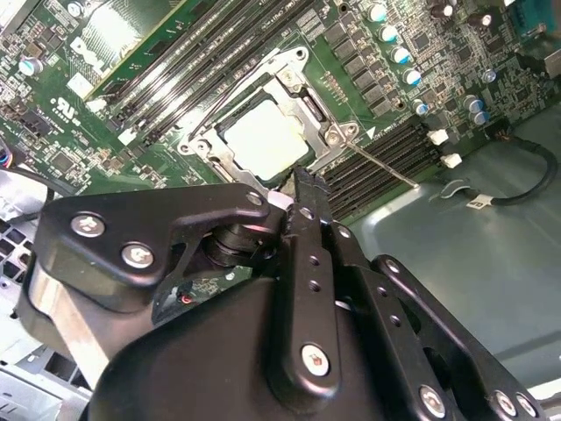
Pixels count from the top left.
Estimate the real-world distance between pixel (74, 395) and pixel (107, 328).
Roughly 9.5 in.

Distance of pixel (240, 55) relative to pixel (295, 110)?
Roughly 1.7 in.

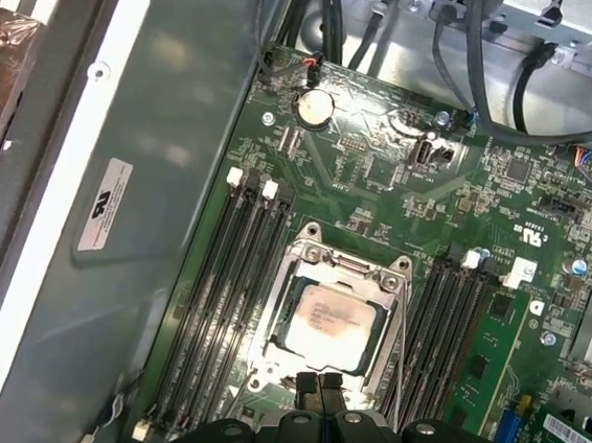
Estimate the real-world distance between pixel (341, 18) and pixel (578, 69).
Roughly 5.9 in.

Distance of pixel (209, 29) relative to pixel (276, 345)?
Roughly 6.3 in.

